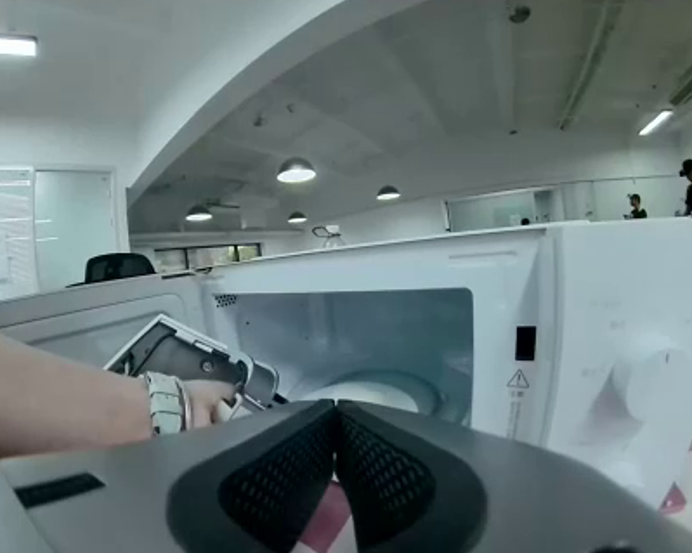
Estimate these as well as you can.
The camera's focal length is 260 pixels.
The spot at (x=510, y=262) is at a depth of 0.14 metres.
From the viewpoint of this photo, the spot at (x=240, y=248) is 6.09 metres away.
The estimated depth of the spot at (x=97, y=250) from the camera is 2.38 metres.
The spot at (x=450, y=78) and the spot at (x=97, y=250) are 4.76 metres apart.
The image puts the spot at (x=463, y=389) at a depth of 0.33 metres.
